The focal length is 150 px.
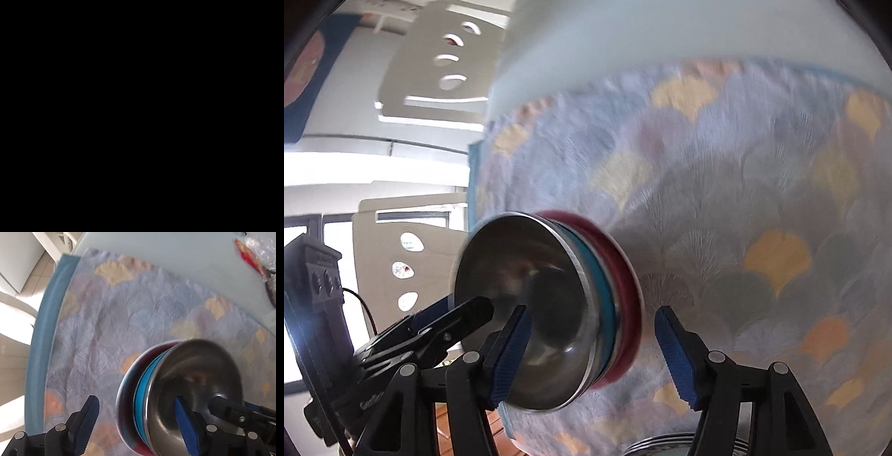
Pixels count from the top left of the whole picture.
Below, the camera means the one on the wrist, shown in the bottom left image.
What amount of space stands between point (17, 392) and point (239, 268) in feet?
2.417

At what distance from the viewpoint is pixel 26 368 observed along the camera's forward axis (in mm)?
150

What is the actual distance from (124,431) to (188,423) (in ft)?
0.201

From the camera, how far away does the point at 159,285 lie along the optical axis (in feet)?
0.727

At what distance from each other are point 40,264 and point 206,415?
124.6 cm

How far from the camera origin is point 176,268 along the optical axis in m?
0.244

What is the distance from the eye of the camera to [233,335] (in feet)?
0.859

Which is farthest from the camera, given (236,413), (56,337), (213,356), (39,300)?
(39,300)

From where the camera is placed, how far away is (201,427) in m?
0.070

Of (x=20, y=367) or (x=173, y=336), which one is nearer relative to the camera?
(x=173, y=336)

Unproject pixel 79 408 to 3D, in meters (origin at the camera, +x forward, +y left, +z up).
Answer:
(0.163, 0.073, -0.080)

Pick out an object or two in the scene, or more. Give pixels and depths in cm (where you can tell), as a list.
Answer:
- pale glass tabletop [173, 234]
- fan-patterned pastel cloth [136, 314]: 20.4 cm

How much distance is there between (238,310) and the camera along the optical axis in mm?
276

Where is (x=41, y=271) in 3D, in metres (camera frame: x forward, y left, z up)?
(0.818, 0.676, 0.541)

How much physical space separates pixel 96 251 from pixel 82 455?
305mm

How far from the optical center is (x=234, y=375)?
0.444ft

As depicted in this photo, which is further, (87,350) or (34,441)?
(87,350)

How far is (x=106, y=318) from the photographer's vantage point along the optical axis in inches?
7.49
